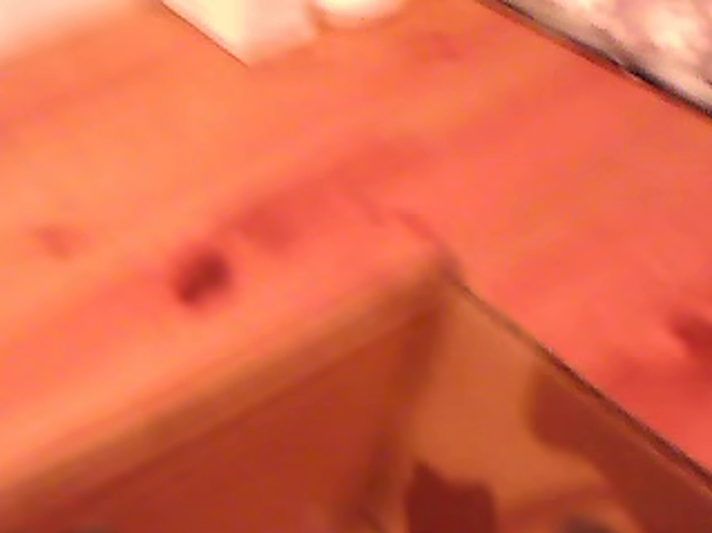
I want to know how far the surface at 597,59 is from the camera. Measure in centimetres. Round it.
Answer: ~65 cm
How far back from the lens is the surface at 605,366? Measure in centimetres. Round it.
Answer: ~45 cm
Tell me which of the surface at 507,34 and the surface at 83,429 is more distant from the lens.
Answer: the surface at 507,34
Compared with the surface at 251,469, is the surface at 619,52 farther from the camera? (yes/no)
Answer: yes
is the camera less than 12 cm away from the surface at 416,331
(yes/no)
Answer: no
What's the 3D distance the surface at 507,34 to the surface at 597,59? Measure in centimetres. Round it.
Answer: ~6 cm
How far are the surface at 619,52 and the surface at 416,331 from each other? Measure in centimetres. Round it.
Answer: ~47 cm
How far is the surface at 83,429 from the surface at 251,469? Measure in centimetres. Round it.
Answer: ~19 cm
